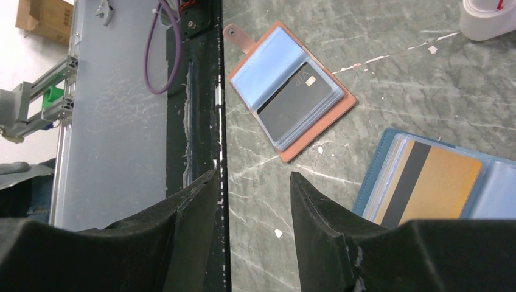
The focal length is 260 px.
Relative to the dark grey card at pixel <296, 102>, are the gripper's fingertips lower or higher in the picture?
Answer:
lower
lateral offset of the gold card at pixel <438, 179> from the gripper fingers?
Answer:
15.0 centimetres to the right
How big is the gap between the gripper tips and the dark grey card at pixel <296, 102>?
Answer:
17.0 centimetres
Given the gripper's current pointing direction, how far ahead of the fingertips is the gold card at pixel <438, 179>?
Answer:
3.5 centimetres
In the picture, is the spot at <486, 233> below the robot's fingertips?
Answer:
yes
